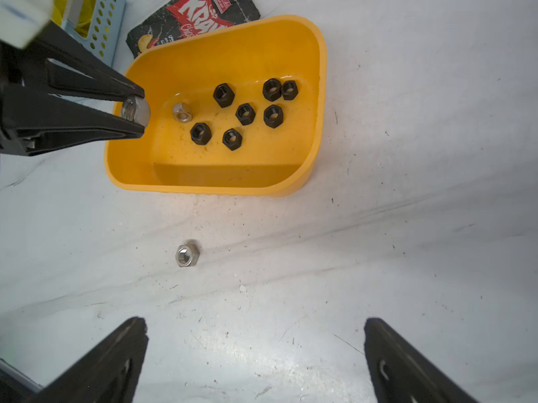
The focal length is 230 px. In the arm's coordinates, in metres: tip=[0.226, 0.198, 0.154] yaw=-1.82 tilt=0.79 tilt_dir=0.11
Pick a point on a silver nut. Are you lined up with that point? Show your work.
Silver nut: at (186, 252)
Going straight down, the gripper lands at: (303, 294)
Offset right in the image ≈ -0.137 m
Offset up in the image ≈ 0.038 m
Image right, in the arm's axes = (cos(yaw), sin(yaw)) = (cos(-1.82), sin(-1.82)) = (-0.247, -0.969)
Image up, in the arm's axes = (-sin(yaw), cos(yaw)) = (0.969, -0.247)
Move = offset right * image right + offset up * image up = -0.137 * (-0.247, -0.969) + 0.038 * (0.969, -0.247) = (0.071, 0.123) m
New position = tip + move = (0.226, 0.198) + (0.071, 0.123) = (0.297, 0.321) m
Distance to move = sqrt(0.071^2 + 0.123^2) = 0.142 m
Lined up (within 0.02 m)? 0.142 >= 0.02, so no
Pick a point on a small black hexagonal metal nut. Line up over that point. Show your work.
Small black hexagonal metal nut: at (233, 137)
Going straight down, the gripper lands at: (303, 294)
Offset right in the image ≈ -0.077 m
Offset up in the image ≈ 0.167 m
Image right, in the arm's axes = (cos(yaw), sin(yaw)) = (cos(-1.82), sin(-1.82)) = (-0.247, -0.969)
Image up, in the arm's axes = (-sin(yaw), cos(yaw)) = (0.969, -0.247)
Move = offset right * image right + offset up * image up = -0.077 * (-0.247, -0.969) + 0.167 * (0.969, -0.247) = (0.181, 0.033) m
New position = tip + move = (0.226, 0.198) + (0.181, 0.033) = (0.407, 0.231) m
Distance to move = sqrt(0.181^2 + 0.033^2) = 0.184 m
Lined up before moving (within 0.02 m)? 0.184 >= 0.02, so no
